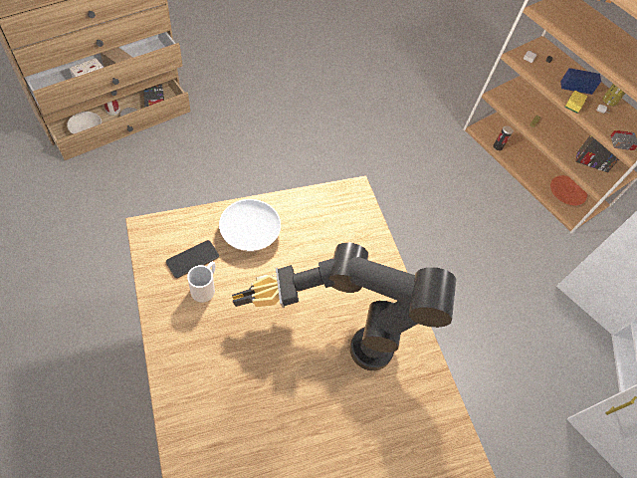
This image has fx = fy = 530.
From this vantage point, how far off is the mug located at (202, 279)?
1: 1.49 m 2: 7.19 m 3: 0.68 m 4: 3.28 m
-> 1
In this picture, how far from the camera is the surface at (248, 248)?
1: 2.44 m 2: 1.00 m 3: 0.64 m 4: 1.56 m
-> 4
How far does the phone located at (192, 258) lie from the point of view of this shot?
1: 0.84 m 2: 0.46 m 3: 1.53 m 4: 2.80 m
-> 3
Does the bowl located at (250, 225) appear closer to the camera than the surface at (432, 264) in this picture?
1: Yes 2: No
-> 1
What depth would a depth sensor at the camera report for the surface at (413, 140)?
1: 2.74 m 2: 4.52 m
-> 1
